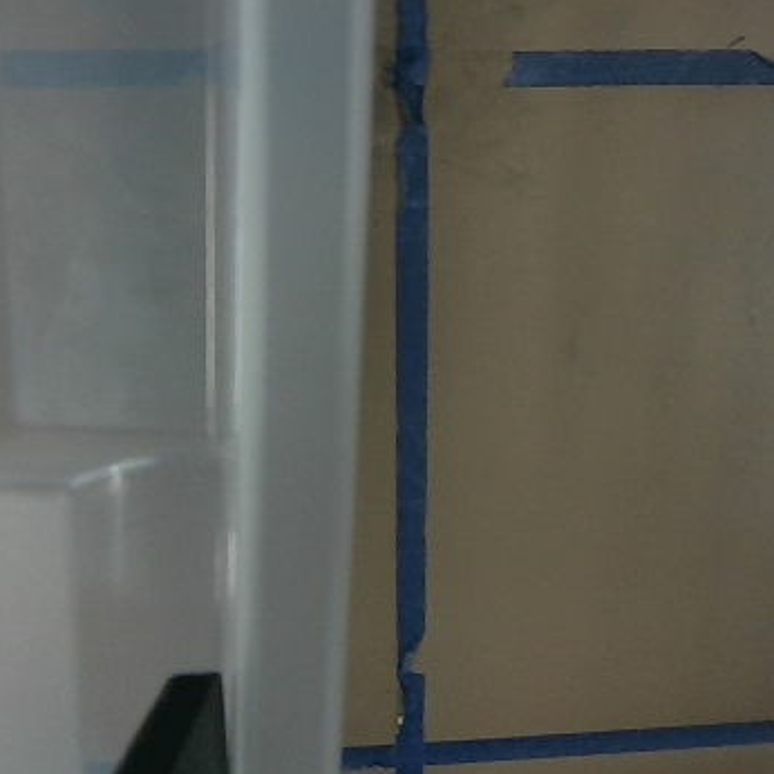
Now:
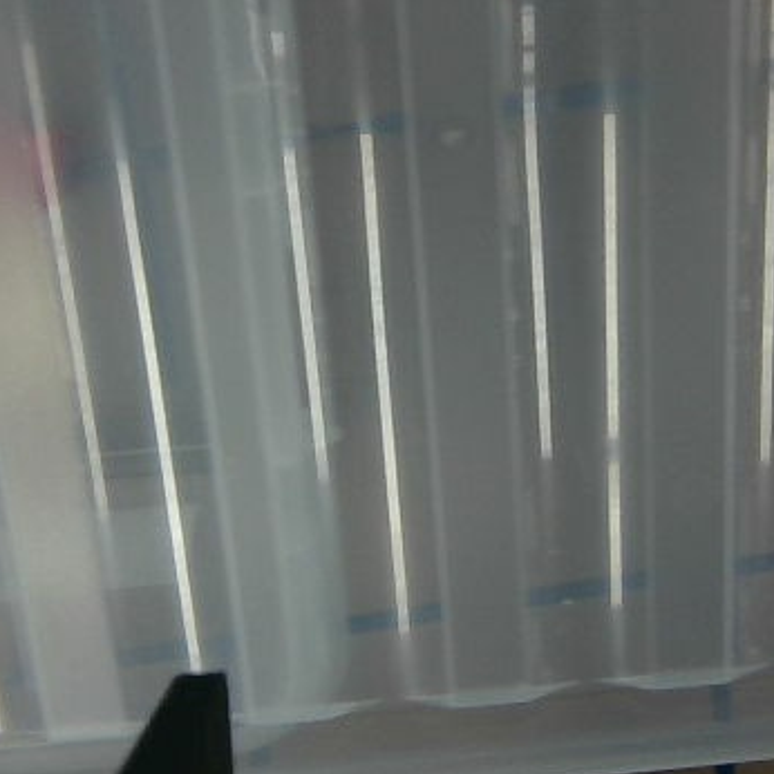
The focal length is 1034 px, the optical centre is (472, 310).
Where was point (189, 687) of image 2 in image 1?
on the gripper
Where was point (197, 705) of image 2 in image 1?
on the gripper
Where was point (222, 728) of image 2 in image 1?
on the gripper
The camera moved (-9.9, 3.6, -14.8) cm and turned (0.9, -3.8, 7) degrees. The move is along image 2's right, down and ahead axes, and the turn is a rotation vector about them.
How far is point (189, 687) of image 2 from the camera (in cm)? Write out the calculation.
Match in image 1: it moves with the camera, so can't triangulate
Depth by eye ≈ 13.9 cm
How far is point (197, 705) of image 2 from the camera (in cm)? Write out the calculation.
Match in image 1: it moves with the camera, so can't triangulate
Depth by eye ≈ 13.3 cm
